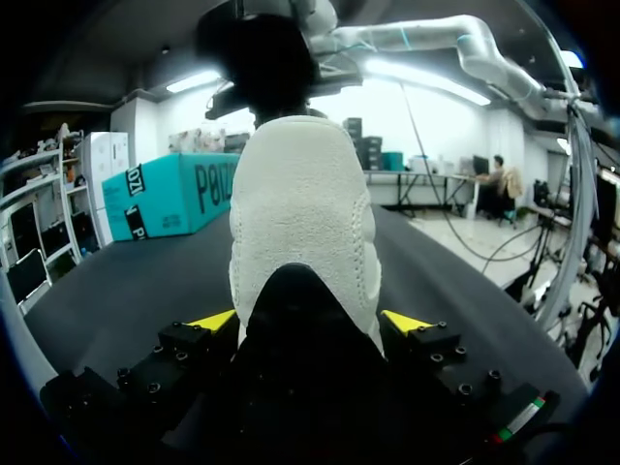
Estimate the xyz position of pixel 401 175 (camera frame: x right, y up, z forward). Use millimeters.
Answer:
(1486, 1012, 3017)

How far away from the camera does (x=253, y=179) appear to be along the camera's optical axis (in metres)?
0.084

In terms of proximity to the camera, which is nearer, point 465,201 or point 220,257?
point 220,257

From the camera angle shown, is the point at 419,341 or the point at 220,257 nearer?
the point at 419,341

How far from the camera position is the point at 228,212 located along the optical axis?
1.631 ft

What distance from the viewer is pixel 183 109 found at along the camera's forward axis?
8.220ft

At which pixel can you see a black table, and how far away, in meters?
(146,292), 0.167 meters

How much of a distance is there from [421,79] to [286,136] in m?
4.116

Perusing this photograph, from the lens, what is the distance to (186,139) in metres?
2.689

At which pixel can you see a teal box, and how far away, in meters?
(170,199), 0.316 meters

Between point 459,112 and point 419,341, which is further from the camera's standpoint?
point 459,112

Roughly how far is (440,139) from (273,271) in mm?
3947

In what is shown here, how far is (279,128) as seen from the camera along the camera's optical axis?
8.3 centimetres

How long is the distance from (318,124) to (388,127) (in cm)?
334.1

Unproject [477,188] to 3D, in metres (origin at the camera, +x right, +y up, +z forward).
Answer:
(2.980, 0.883, 2.695)

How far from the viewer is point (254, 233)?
0.082 m

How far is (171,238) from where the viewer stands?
0.334 m

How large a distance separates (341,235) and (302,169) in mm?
32

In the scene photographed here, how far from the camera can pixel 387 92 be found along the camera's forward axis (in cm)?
251.4
